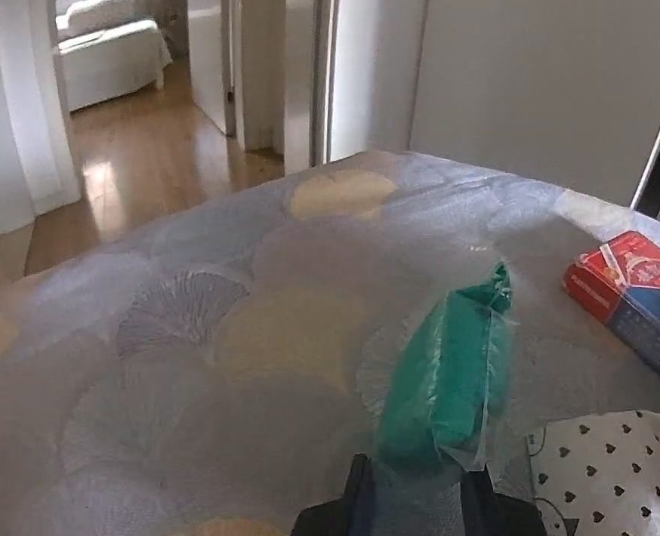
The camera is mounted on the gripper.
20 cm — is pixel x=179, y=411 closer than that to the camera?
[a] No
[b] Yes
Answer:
b
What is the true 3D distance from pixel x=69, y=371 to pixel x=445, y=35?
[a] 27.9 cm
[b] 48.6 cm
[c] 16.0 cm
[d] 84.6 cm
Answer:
d
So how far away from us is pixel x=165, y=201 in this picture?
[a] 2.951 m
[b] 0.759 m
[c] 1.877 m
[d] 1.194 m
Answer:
c
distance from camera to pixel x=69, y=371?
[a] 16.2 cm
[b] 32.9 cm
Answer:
a
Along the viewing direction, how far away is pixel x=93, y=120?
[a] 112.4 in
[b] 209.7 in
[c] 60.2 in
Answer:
a
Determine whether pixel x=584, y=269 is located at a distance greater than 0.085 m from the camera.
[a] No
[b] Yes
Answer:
b
